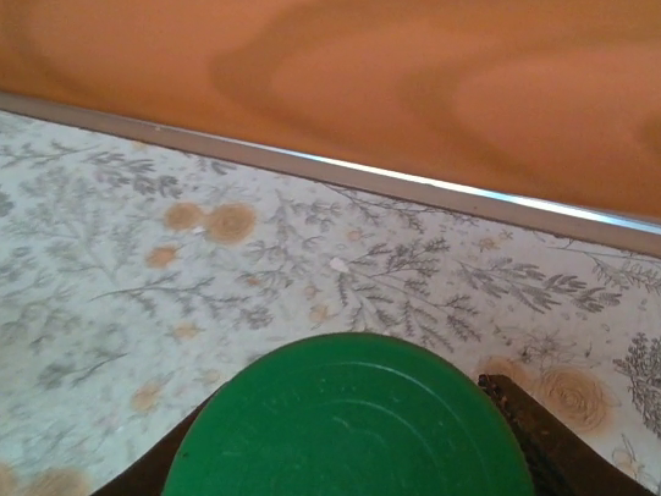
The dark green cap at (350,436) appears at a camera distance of 0.062 m.
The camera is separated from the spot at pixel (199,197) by 0.386 m.
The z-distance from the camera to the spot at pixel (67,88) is 0.491 m.
